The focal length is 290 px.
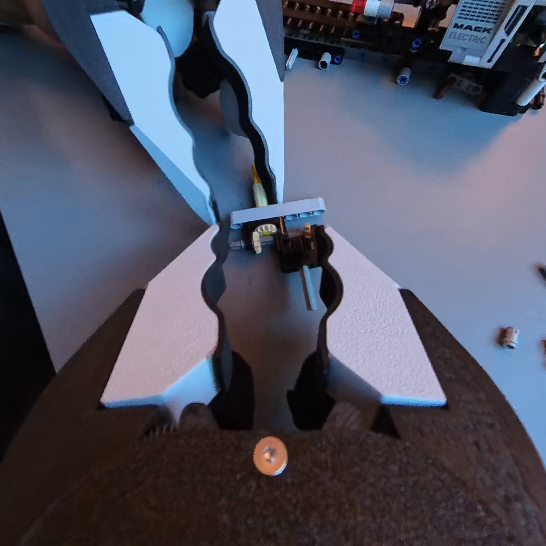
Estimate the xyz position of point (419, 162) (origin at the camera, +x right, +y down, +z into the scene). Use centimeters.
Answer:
(9.1, -6.9, 17.4)

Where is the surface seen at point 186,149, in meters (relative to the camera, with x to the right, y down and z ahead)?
(-0.041, -0.059, 0.134)

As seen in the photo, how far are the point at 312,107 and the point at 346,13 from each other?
0.073 m

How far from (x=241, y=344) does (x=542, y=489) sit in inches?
4.66

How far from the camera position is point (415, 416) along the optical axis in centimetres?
6.1

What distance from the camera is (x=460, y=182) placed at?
0.168 m

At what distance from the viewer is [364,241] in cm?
16.3

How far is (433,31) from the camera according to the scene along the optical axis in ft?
0.537

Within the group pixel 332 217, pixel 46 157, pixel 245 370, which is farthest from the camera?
pixel 46 157

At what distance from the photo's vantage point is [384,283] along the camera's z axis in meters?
0.094

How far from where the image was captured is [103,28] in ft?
0.360

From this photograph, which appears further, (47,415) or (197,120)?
(197,120)

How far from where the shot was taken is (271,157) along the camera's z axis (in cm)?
14.9

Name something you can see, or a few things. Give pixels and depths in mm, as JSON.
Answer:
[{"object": "half-built truck", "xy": [471, 18], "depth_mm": 143}, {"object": "table", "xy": [434, 196], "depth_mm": 167}, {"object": "small gear assembly", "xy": [277, 234], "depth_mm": 157}]

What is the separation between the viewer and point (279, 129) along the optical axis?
5.80 inches

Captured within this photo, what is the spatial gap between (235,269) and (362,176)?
0.097 meters

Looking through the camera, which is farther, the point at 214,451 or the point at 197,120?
the point at 197,120

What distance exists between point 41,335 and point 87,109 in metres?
0.161
